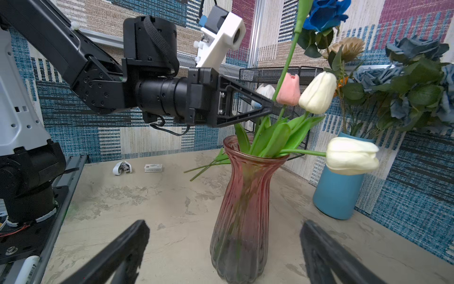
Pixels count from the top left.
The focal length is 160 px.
Query: Along the gripper's forward direction, how far do the fingertips have left to the pink vase at <238, 246>?
A. 19.5 cm
B. 9.1 cm
C. 4.2 cm
Result: B
Query: Would the tool's pointing direction hit within 4.6 cm of the pink tulip at <289, 95>?
A. No
B. Yes
Result: A
Query: How do I reposition the tool tip sideways and up or down so it's aimed at the white tulip at <350, 154>?
A. 12.5 cm to the left, then 0.6 cm up
B. 12.5 cm to the right, then 0.6 cm up
Result: B
